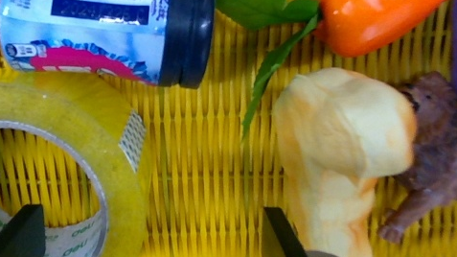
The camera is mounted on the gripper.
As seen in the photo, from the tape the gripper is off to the right.
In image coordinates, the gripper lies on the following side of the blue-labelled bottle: right.
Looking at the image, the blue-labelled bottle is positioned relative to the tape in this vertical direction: up.
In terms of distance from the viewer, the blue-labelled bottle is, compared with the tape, closer.
